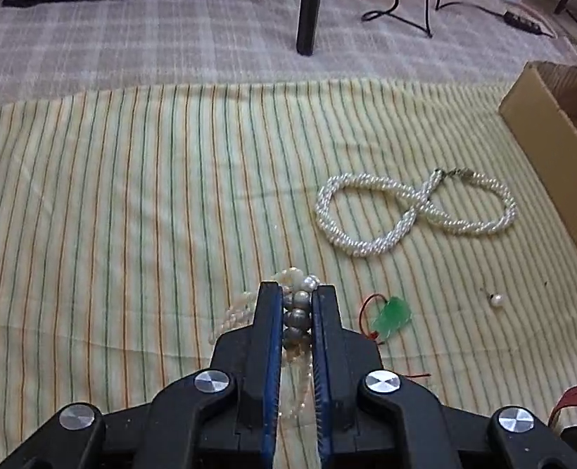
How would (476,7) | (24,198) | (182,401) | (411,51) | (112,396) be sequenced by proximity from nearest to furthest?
(182,401), (112,396), (24,198), (411,51), (476,7)

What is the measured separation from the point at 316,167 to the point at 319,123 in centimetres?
4.3

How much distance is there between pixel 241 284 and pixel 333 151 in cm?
12.2

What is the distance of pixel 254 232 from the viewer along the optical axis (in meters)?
0.255

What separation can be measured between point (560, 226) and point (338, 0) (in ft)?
1.099

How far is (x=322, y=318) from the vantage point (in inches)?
4.19

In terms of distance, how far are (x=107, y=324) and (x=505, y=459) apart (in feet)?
0.639

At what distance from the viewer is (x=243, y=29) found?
36.7cm

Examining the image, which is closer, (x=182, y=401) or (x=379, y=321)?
(x=182, y=401)

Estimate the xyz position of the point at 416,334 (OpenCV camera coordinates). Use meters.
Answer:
(0.074, 0.059, 0.241)

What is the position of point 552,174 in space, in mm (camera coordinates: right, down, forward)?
(226, -46, 320)

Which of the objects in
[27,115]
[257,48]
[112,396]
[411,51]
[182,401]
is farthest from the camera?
[411,51]

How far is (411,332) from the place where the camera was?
0.792 ft

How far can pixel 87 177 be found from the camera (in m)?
0.246

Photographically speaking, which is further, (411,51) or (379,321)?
(411,51)

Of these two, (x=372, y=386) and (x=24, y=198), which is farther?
(x=24, y=198)

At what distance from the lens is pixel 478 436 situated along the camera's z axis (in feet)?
0.231

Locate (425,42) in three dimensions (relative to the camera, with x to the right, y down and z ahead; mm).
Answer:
(151, -207, 425)

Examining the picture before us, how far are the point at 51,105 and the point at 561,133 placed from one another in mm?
397

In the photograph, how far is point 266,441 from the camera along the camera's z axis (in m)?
0.071

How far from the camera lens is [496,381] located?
0.766ft

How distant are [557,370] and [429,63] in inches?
12.47

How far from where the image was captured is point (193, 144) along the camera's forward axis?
0.278 m
